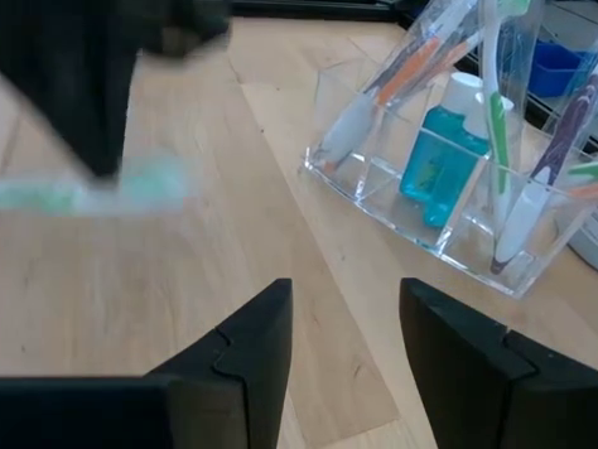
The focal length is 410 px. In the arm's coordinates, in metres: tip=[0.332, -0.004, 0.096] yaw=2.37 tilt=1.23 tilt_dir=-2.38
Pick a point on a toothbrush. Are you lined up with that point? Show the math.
Toothbrush: at (579, 110)
Where the gripper would land, going straight down: (308, 445)
Offset right in the picture ≈ 0.130 m
Offset up in the picture ≈ 0.125 m
Picture right, in the arm's axes = (cos(yaw), sin(yaw)) = (cos(2.37), sin(2.37)) = (-0.717, 0.697)
Picture up, in the arm's axes = (-sin(yaw), cos(yaw)) = (-0.697, -0.717)
Move = offset right × picture right + offset up × picture up = 0.130 × (-0.717, 0.697) + 0.125 × (-0.697, -0.717) = (-0.180, 0.001) m
New position = tip + move = (0.332, -0.004) + (-0.180, 0.001) = (0.152, -0.003) m
Distance to move = √((-0.180)² + 0.001²) = 0.180 m
Lined up (within 0.02 m)? 0.180 ≥ 0.02, so no
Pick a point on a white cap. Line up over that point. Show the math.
White cap: at (464, 83)
Where the gripper would land, going straight down: (308, 445)
Offset right in the picture ≈ 0.087 m
Offset up in the picture ≈ 0.174 m
Picture right, in the arm's axes = (cos(yaw), sin(yaw)) = (cos(2.37), sin(2.37)) = (-0.717, 0.697)
Picture up, in the arm's axes = (-sin(yaw), cos(yaw)) = (-0.697, -0.717)
Move = offset right × picture right + offset up × picture up = 0.087 × (-0.717, 0.697) + 0.174 × (-0.697, -0.717) = (-0.184, -0.064) m
New position = tip + move = (0.332, -0.004) + (-0.184, -0.064) = (0.148, -0.068) m
Distance to move = √((-0.184)² + (-0.064)²) = 0.195 m
Lined up before moving (within 0.02 m)? 0.195 ≥ 0.02, so no
